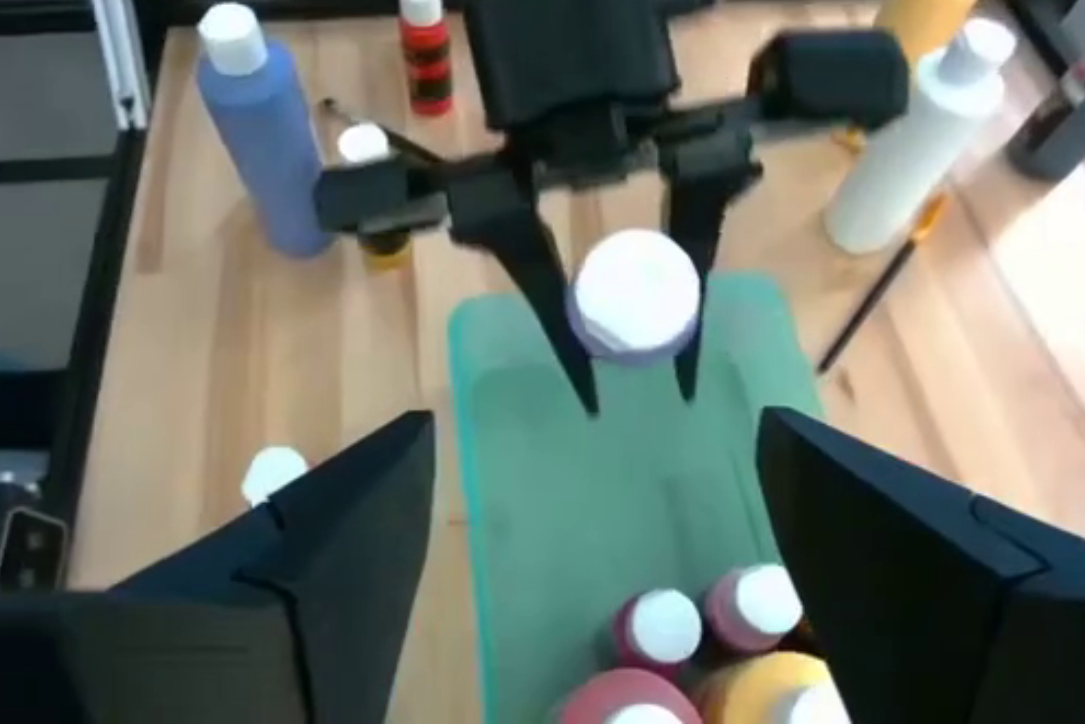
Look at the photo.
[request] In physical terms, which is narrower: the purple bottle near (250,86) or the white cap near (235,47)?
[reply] the white cap
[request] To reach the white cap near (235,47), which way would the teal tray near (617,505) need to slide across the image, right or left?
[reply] left
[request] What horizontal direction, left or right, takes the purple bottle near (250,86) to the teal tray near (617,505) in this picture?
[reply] right
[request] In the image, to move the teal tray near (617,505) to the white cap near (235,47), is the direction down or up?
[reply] up
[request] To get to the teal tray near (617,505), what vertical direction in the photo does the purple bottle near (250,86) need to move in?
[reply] down
